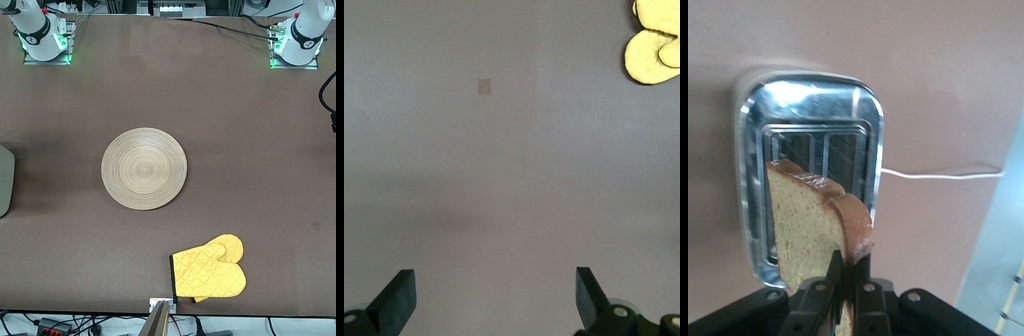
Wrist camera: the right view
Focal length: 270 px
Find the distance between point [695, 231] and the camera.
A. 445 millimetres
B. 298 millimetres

A

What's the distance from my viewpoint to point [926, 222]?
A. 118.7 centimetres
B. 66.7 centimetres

B

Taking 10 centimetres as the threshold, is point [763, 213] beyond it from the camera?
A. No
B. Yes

B

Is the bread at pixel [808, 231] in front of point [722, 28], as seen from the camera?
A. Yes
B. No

A

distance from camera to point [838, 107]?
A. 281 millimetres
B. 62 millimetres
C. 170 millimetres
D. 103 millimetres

A

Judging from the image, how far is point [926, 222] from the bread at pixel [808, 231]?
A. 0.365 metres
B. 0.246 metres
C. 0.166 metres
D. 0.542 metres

D

